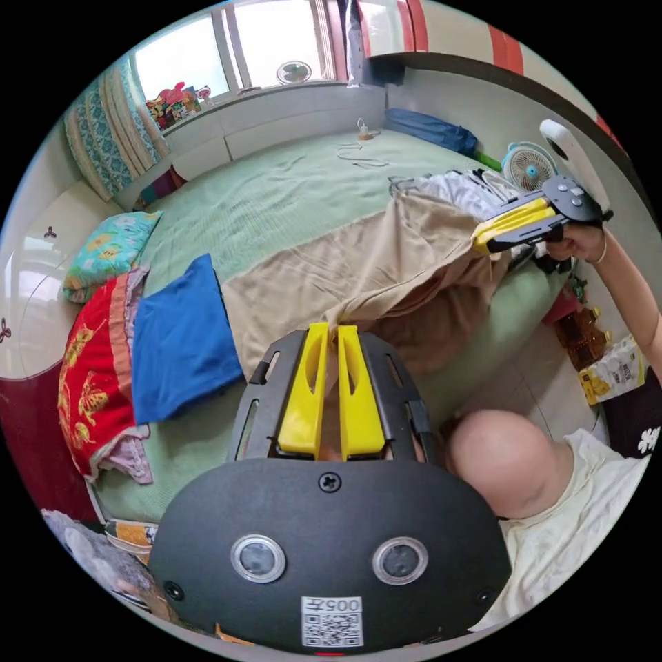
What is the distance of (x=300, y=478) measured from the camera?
0.158 ft

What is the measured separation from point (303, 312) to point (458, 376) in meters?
0.32

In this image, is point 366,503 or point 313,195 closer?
point 366,503

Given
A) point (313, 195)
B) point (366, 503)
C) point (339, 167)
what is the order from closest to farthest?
point (366, 503), point (313, 195), point (339, 167)

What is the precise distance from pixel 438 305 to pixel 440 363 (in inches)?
4.48

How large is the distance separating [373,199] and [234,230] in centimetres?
44.7

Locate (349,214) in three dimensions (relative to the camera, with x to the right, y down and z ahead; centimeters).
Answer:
(4.6, -34.0, 47.9)

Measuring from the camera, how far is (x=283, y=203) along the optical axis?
0.54 meters

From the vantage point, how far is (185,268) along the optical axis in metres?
0.48

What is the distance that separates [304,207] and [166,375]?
0.57 metres

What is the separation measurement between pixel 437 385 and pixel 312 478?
0.34m

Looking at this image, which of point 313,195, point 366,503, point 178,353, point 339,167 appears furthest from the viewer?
point 339,167

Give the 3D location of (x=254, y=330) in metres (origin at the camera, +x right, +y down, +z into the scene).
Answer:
(-0.146, -0.010, 0.342)

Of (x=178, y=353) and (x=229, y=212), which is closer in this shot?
(x=178, y=353)

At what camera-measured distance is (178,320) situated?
0.35m

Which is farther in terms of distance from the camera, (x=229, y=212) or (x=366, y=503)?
(x=229, y=212)

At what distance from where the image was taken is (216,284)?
0.39m

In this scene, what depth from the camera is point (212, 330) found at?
0.32 meters

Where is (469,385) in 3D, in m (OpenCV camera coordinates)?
(0.269, 0.097, 0.319)

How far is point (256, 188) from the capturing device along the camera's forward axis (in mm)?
637

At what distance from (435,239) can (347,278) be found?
254 millimetres

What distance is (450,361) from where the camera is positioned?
323 mm

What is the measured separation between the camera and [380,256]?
0.40 metres
